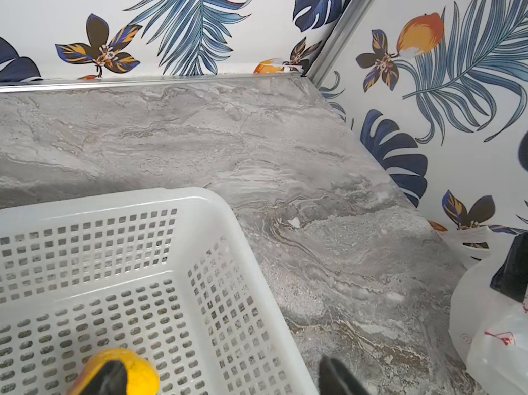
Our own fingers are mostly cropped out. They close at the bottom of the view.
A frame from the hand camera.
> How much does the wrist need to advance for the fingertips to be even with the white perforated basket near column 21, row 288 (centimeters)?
17.7 centimeters.
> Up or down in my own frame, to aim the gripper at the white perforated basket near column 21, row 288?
Down.
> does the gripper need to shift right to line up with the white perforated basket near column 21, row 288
No.
